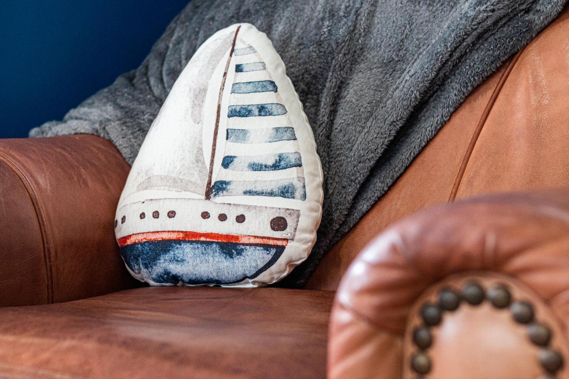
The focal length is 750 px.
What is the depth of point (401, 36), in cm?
108.3
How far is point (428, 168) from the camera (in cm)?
101.9
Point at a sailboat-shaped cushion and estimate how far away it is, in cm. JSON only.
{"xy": [223, 174], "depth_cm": 103.6}
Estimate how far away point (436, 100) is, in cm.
102.0
